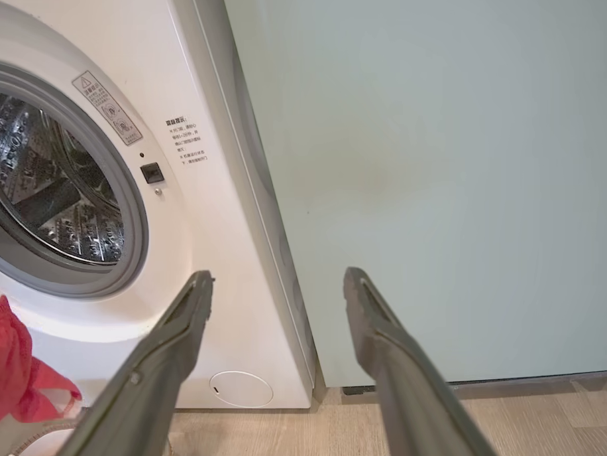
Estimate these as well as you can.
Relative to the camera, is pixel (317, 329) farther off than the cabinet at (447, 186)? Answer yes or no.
Yes.
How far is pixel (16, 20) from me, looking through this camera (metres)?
0.275 metres.
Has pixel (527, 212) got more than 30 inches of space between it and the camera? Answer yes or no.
No.
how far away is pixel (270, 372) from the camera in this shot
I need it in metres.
0.522 metres.
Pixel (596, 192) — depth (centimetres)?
34.6 centimetres.
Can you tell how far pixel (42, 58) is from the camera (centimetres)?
29.9 centimetres.
